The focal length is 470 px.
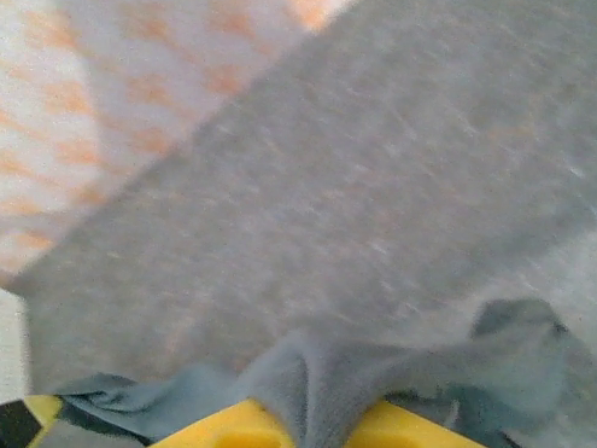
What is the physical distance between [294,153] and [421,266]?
0.693ft

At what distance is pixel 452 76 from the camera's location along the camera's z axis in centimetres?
47.3

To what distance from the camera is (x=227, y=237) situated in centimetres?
58.6

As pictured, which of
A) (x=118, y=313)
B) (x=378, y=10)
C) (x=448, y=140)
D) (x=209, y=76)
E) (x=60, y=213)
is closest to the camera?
(x=448, y=140)

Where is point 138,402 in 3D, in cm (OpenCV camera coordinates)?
(-17.7, 19.7, 52.4)

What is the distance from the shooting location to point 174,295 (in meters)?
0.611

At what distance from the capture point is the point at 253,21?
0.564 meters

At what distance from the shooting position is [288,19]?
576 millimetres

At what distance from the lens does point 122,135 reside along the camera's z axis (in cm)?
65.6

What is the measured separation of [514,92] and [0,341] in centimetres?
76.9

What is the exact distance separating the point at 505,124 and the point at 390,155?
0.380ft

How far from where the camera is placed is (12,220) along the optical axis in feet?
2.406

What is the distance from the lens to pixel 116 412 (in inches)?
20.43

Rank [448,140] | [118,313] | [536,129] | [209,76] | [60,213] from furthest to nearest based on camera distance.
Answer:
[60,213] > [118,313] > [209,76] > [448,140] > [536,129]

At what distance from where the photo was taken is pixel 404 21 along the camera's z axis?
0.525 m

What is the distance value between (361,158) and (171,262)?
0.291 m

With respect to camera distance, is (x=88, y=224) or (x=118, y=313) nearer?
(x=118, y=313)

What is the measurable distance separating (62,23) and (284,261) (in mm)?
344

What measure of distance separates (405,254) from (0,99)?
492 millimetres

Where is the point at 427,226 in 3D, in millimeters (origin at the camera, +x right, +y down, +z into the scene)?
(123, 2, 445)

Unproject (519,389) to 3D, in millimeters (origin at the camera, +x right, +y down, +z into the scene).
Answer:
(162, 122, 337)

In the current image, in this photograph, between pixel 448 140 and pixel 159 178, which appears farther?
pixel 159 178

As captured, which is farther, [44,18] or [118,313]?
[118,313]
